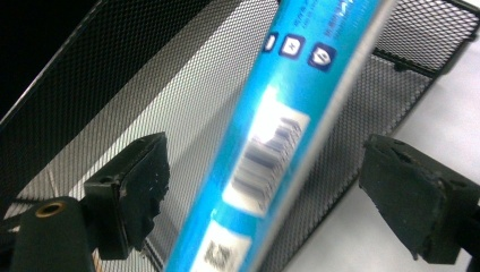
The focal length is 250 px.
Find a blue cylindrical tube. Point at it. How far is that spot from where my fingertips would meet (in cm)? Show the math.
Where the fingertips would meet: pixel (259, 150), depth ≈ 11.2 cm
Blue cylindrical tube: pixel (324, 31), depth ≈ 12.1 cm
Forward = object depth − fingertip depth = 12.1 − 11.2 = 0.9 cm
Right of the fingertips ≈ 3.3 cm
Down from the fingertips ≈ -5.8 cm
Total distance = √(forward² + right² + down²) = √(0.9² + 3.3² + (-5.8)²) = 6.7 cm
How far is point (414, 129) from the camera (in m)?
0.201
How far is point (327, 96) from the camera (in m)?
0.128
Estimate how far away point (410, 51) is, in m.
0.204
